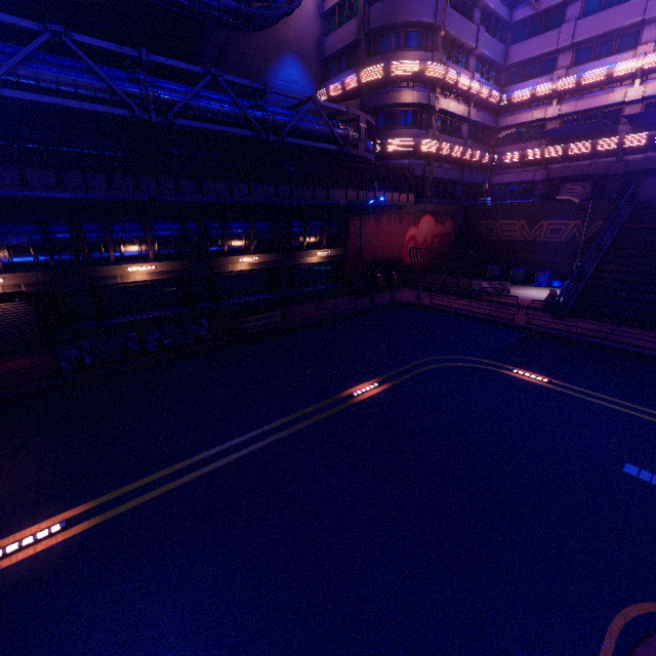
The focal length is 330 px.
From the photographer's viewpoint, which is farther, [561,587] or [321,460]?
[321,460]

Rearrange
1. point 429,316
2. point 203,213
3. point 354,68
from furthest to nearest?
1. point 354,68
2. point 429,316
3. point 203,213

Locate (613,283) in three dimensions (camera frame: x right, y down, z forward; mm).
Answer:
(15054, -2351, 17297)

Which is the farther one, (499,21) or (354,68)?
(499,21)

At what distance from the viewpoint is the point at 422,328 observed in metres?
15.9

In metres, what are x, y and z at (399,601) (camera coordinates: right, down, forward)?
(0.99, 3.79, 4.55)

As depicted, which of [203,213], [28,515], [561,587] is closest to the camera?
[561,587]

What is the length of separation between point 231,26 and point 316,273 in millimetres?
14093

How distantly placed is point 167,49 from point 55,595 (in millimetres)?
41946

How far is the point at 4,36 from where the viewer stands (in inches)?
950

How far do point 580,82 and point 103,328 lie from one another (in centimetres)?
3556

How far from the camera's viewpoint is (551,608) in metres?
4.46

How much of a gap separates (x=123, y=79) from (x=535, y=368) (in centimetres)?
1844

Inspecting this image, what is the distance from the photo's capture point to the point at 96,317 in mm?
14383

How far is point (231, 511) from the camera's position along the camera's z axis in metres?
5.97

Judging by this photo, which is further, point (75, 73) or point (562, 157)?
point (562, 157)

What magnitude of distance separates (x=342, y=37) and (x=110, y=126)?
69.5ft

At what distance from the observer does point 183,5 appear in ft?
52.1

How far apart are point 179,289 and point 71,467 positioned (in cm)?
1061

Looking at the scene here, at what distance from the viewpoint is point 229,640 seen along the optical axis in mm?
4148

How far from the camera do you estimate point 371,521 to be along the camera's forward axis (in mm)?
5770

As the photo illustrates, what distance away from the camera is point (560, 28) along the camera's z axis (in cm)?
2519

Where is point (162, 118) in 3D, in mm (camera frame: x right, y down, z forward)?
(-6340, -8028, 12562)
